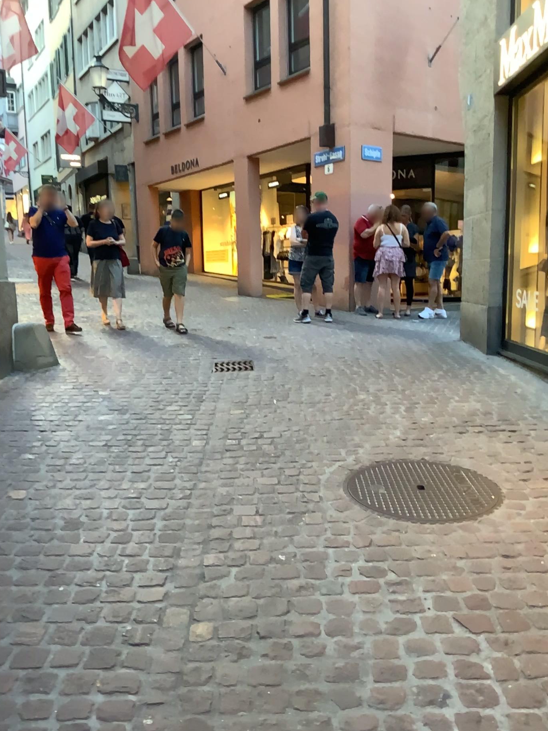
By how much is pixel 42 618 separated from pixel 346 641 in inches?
38.3

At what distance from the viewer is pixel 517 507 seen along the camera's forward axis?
2708mm

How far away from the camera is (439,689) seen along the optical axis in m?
1.69

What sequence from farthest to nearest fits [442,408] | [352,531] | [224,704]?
1. [442,408]
2. [352,531]
3. [224,704]

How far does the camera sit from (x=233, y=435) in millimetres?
3758

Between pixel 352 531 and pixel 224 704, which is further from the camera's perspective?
pixel 352 531

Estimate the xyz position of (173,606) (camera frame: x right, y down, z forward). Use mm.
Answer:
(-332, 794, 2102)

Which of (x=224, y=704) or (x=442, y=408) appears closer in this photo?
(x=224, y=704)

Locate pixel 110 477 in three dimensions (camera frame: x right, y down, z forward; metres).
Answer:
(-0.81, 0.56, 3.16)

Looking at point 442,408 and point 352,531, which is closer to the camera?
point 352,531

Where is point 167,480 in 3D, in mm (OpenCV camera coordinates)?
(-524, 567, 3125)

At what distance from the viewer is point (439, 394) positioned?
14.8 ft

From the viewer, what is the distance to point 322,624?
197 cm

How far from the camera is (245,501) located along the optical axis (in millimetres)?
2887

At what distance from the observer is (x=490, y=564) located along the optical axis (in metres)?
2.27

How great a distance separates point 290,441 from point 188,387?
1.41 metres

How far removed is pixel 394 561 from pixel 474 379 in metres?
2.85

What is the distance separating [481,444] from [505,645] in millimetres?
1750

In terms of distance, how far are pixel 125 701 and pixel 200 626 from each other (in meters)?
0.35

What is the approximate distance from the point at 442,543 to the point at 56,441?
2.28 m

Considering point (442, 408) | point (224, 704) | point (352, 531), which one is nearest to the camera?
point (224, 704)

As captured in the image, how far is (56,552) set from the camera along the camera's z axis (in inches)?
96.5

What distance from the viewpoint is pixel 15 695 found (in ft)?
5.64
